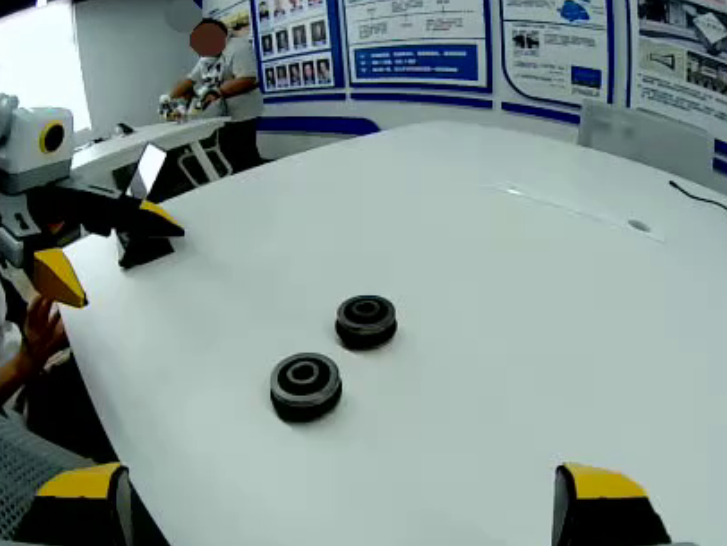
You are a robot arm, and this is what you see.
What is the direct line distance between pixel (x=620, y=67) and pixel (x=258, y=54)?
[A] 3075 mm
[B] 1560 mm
A

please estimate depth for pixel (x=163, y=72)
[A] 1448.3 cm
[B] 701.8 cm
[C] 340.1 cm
C

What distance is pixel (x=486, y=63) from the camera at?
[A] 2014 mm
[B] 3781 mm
A

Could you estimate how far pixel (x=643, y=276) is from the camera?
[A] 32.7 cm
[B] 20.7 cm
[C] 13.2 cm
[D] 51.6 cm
A

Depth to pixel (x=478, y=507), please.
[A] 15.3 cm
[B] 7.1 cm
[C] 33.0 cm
A

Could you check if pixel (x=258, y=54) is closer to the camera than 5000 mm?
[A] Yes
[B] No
A

